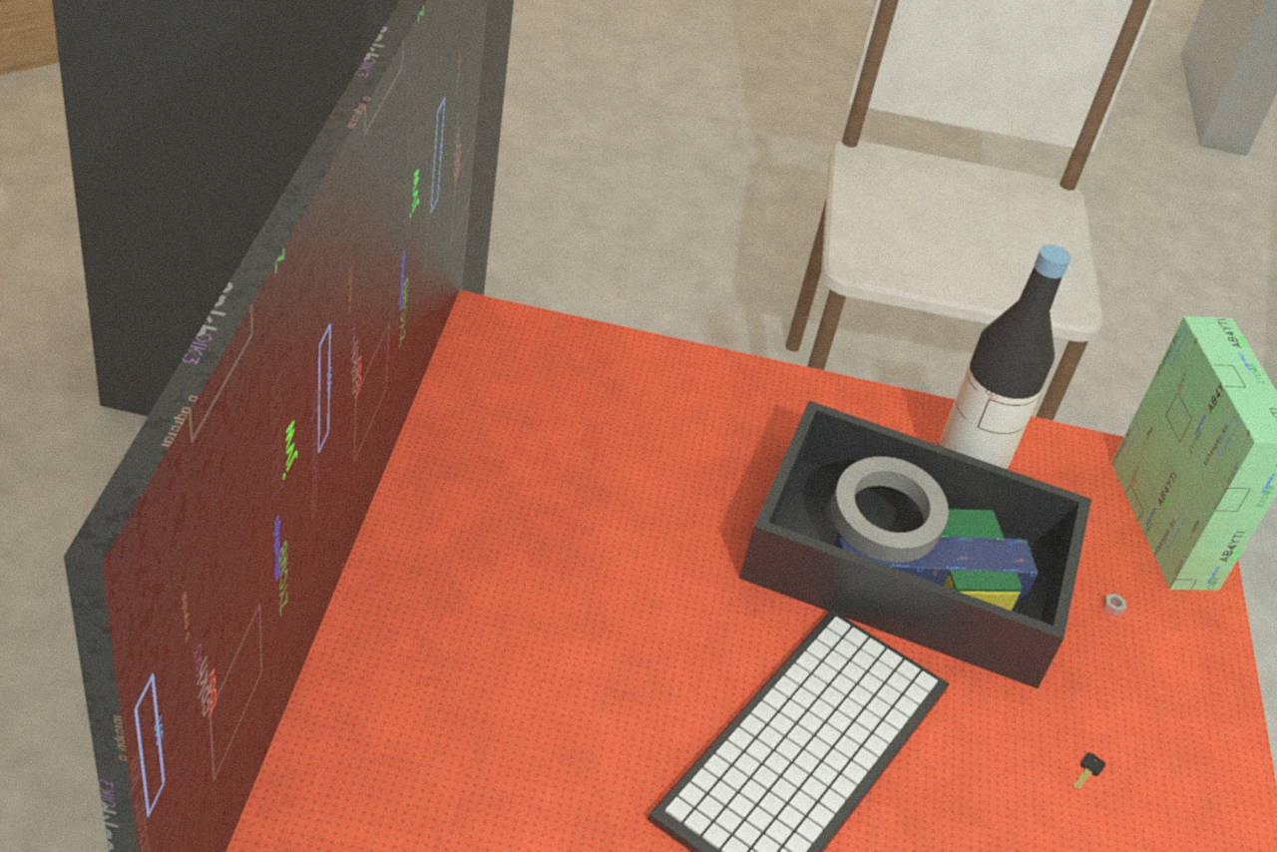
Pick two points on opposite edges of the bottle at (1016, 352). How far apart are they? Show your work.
Actual size ≈ 7.3 cm
Endpoints: (980, 338), (1050, 365)
Size in pixels = √((1050 − 980)² + (365 − 338)²) = 75 px
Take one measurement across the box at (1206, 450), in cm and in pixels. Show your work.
Actual size ≈ 23.1 cm
Endpoints: (1154, 556), (1254, 356)
Size in pixels = √((1254 − 1154)² + (556 − 356)²) = 224 px
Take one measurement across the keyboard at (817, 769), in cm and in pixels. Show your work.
Actual size ≈ 13.0 cm
Endpoints: (746, 705), (858, 805)
Size in pixels = √((858 − 746)² + (805 − 705)²) = 150 px
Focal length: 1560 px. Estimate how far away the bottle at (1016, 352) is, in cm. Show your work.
Distance = focal length × actual size ÷ size in pixels = 1560 × 7.3 ÷ 75 = 151.8 cm
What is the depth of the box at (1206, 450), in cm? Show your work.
Distance = focal length × actual size ÷ size in pixels = 1560 × 23.1 ÷ 224 = 160.9 cm
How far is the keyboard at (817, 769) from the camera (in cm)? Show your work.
Distance = focal length × actual size ÷ size in pixels = 1560 × 13.0 ÷ 150 = 135.2 cm
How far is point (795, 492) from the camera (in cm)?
161.3
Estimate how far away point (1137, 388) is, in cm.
303.9
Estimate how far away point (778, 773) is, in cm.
133.8
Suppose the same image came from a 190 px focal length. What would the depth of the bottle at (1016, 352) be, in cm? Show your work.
Distance = focal length × actual size ÷ size in pixels = 190 × 7.3 ÷ 75 = 18.5 cm
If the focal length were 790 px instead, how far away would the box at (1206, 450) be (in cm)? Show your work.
Distance = focal length × actual size ÷ size in pixels = 790 × 23.1 ÷ 224 = 81.5 cm
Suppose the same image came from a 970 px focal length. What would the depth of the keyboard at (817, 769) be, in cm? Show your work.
Distance = focal length × actual size ÷ size in pixels = 970 × 13.0 ÷ 150 = 84.1 cm
